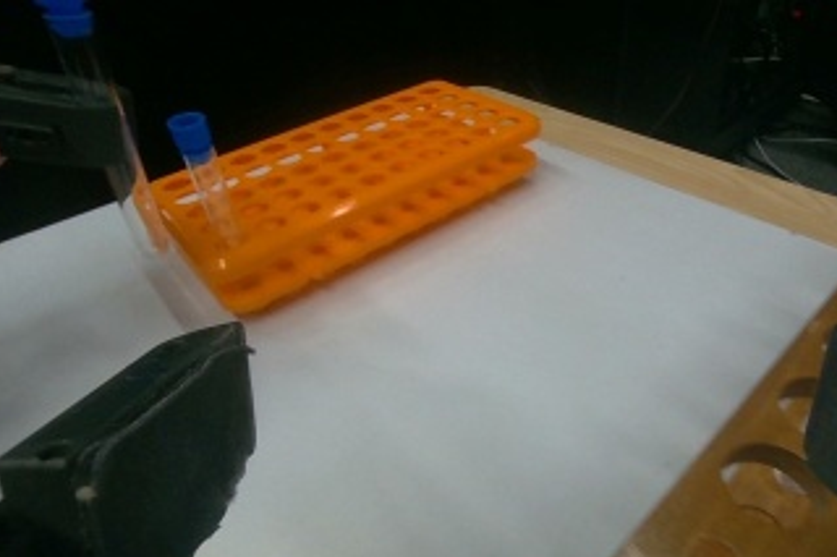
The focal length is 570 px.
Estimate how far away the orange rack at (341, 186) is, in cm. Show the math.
Physical size: about 23.8 cm
Edge pixels: (187, 253), (537, 120)
Size in the image = sqrt((537 - 187)^2 + (253 - 120)^2) = 374 px
Depth = focal length * physical size / size in the image = 570 * 23.8 / 374 = 36.3 cm
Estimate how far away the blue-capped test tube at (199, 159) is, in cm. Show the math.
Physical size: about 6.5 cm
Edge pixels: (184, 114), (227, 243)
Size in the image = sqrt((227 - 184)^2 + (243 - 114)^2) = 136 px
Depth = focal length * physical size / size in the image = 570 * 6.5 / 136 = 27.2 cm
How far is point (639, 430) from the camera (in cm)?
25.0
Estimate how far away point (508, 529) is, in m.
0.220
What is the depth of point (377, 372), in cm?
28.9
